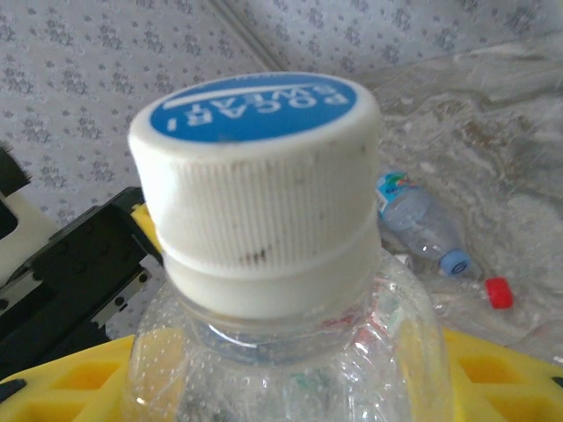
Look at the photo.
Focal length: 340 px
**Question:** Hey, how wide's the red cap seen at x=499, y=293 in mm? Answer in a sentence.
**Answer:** It's about 23 mm across.

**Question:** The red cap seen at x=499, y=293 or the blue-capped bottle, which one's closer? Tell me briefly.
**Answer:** The red cap.

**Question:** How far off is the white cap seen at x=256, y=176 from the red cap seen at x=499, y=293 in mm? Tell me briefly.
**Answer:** Looks like 382 mm.

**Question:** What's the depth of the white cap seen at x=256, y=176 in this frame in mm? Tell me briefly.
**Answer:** Maybe 49 mm.

